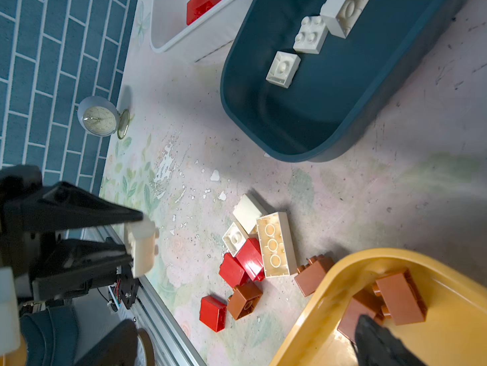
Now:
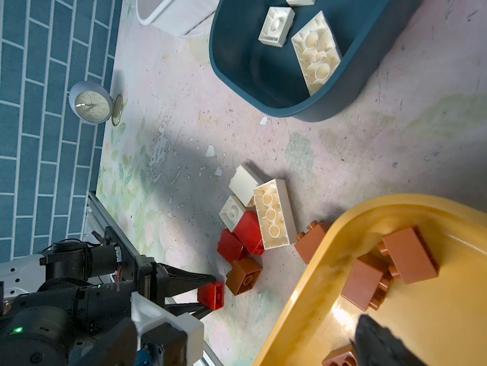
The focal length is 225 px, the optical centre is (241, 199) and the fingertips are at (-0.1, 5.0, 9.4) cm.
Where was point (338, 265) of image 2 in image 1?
[335, 299]
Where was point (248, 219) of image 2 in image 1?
[250, 246]
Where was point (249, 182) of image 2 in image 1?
[253, 211]
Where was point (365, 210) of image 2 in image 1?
[363, 258]
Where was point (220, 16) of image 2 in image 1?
[231, 60]
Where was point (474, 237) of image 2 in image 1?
[458, 284]
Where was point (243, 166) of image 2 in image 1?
[247, 195]
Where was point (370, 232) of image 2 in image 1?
[365, 270]
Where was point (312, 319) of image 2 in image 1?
[309, 347]
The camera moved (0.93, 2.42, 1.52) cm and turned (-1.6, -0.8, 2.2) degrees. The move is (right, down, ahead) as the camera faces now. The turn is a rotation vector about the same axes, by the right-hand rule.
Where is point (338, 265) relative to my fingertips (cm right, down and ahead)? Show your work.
In image 1: (335, 299)
Lens distortion: small, but non-square pixels can throw off triangulation
Depth ≈ 18.5 cm
Right of the camera ≈ 7.9 cm
Down from the camera ≈ 5.0 cm
From the fingertips = (right, down, depth) - fingertips = (7.9, 5.0, 18.5) - (-0.1, 5.0, 9.4) = (8.0, 0.0, 9.1) cm
Between the fingers? no
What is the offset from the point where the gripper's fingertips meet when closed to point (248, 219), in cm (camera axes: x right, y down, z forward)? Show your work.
In image 1: (250, 246)
Lens distortion: small, but non-square pixels can throw off triangulation
Depth ≈ 26.6 cm
Right of the camera ≈ 0.8 cm
Down from the camera ≈ 2.2 cm
From the fingertips = (right, down, depth) - fingertips = (0.8, 2.2, 26.6) - (-0.1, 5.0, 9.4) = (0.9, -2.8, 17.2) cm
Between the fingers? no
